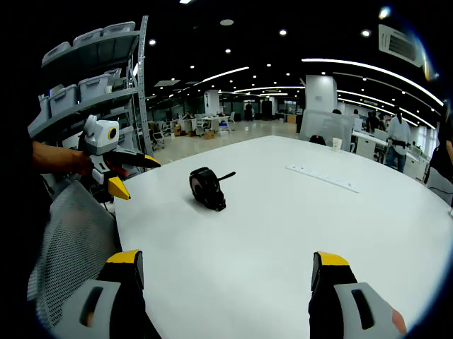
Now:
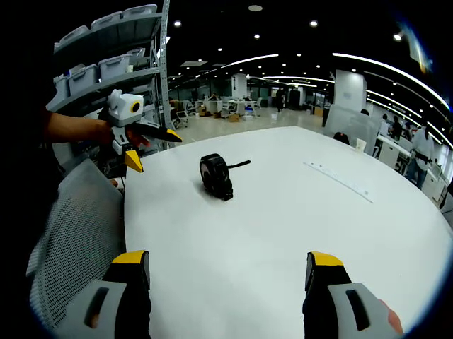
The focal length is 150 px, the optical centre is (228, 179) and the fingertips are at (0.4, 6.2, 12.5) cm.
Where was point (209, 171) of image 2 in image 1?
[201, 184]
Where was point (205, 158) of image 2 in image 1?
[195, 172]
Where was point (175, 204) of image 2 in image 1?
[170, 220]
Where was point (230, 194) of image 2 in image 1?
[223, 204]
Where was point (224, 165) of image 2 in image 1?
[215, 177]
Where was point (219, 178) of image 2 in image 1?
[210, 189]
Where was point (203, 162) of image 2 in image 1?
[193, 176]
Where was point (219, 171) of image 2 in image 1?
[210, 183]
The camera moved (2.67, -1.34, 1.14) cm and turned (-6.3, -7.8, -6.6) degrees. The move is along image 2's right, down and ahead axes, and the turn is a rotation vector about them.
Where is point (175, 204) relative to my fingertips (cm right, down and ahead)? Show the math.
In image 1: (170, 220)
Lens distortion: too large to triangulate
Depth by eye ≈ 32.7 cm
Right of the camera ≈ -12.1 cm
Down from the camera ≈ 5.7 cm
From the fingertips = (right, down, depth) - fingertips = (-12.1, 5.7, 32.7) - (0.4, 6.2, 12.5) = (-12.5, -0.5, 20.2) cm
Would the fingertips close on that exact spot? no
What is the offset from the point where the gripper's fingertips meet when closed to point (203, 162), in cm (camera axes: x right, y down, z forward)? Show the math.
In image 1: (193, 176)
Lens distortion: small
Without the rotation = (193, 176) rotated by (6.3, 7.8, 6.6) degrees = (215, 157)
Disparity in x = 215 - 203 = 12 px
Pixels from centre = 215 - 228 = -13 px
Depth = (focal length * move right - pixels from centre * move ahead) / disparity = (150 * 2.67 - (-13) * 1.14) / 12 = (400.5 - (-14.82)) / 12 = 415.32 / 12 = 34.6 cm
Right of the camera = (x - centre x) * depth / focal length = (203 - 228) * 34.6 / 150 = -5.8 cm
Down from the camera = (y - centre y) * depth / focal length = (162 - 179) * 34.6 / 150 = -3.9 cm
From the fingertips = (right, down, depth) - fingertips = (-5.8, -3.9, 34.6) - (0.4, 6.2, 12.5) = (-6.2, -10.1, 22.1) cm
Would the fingertips close on that exact spot? no
